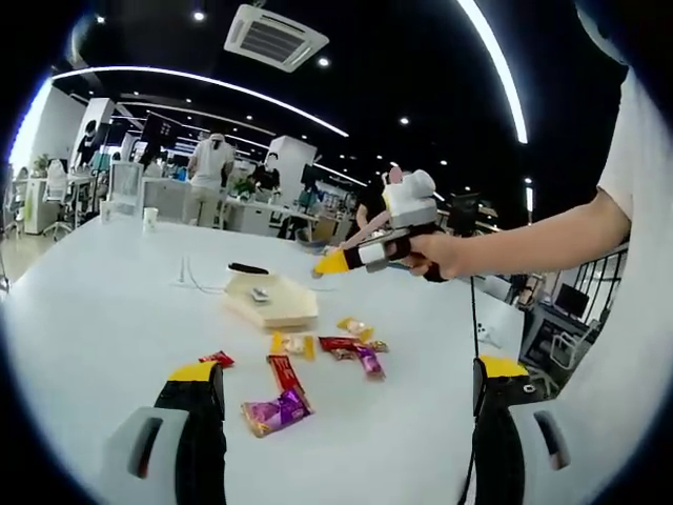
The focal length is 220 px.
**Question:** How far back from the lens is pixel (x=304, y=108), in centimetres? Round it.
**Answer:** 344 centimetres.

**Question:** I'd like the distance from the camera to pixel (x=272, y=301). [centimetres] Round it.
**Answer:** 48 centimetres.

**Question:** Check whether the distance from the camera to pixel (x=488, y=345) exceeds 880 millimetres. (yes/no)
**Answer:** No.

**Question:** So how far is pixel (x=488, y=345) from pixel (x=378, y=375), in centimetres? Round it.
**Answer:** 47 centimetres.

